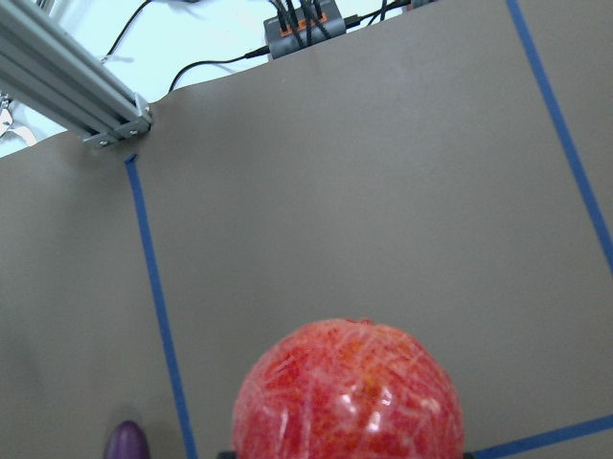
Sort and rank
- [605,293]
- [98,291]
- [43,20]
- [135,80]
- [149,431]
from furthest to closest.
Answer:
[135,80] > [98,291] > [149,431] > [605,293] > [43,20]

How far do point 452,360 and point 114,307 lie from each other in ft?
1.054

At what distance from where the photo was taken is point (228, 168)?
17.34 inches

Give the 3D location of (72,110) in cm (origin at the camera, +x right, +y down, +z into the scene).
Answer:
(-20.9, -10.5, 39.4)

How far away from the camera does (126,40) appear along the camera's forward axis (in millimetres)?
600

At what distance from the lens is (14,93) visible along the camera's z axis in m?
0.352

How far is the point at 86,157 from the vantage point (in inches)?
18.29

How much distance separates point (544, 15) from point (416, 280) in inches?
11.11

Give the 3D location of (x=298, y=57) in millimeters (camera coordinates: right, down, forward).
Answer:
(-8, -173, 449)

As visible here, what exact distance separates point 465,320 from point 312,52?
0.298m

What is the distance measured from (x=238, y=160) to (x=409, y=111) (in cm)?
17.4

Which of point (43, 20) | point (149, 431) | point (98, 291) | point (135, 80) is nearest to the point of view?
point (43, 20)

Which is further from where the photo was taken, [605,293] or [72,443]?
[72,443]

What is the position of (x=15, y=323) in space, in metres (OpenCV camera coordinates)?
(-0.294, 0.097, 0.446)

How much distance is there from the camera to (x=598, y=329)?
1.214ft

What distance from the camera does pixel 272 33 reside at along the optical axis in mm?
536

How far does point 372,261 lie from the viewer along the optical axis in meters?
0.406

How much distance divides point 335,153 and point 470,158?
125 mm

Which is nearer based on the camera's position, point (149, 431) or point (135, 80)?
point (149, 431)

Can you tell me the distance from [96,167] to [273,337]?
256 millimetres

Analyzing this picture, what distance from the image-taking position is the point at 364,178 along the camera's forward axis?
0.420m

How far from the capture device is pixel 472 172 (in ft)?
1.332

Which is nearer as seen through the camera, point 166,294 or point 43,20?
point 43,20
